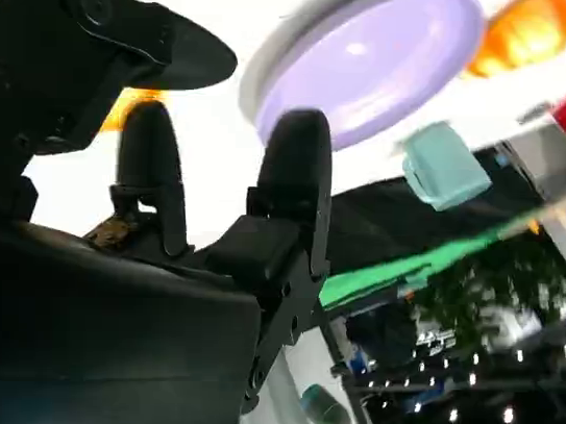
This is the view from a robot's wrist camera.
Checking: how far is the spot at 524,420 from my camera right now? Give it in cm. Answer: I'd estimate 379 centimetres.
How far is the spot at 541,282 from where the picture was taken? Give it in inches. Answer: Somewhere near 129 inches.
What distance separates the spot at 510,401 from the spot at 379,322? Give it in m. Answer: Around 1.66 metres, point to point.
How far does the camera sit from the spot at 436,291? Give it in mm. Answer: Close to 3789 millimetres.
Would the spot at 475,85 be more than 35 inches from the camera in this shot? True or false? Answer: False
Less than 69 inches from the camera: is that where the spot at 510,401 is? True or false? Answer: False
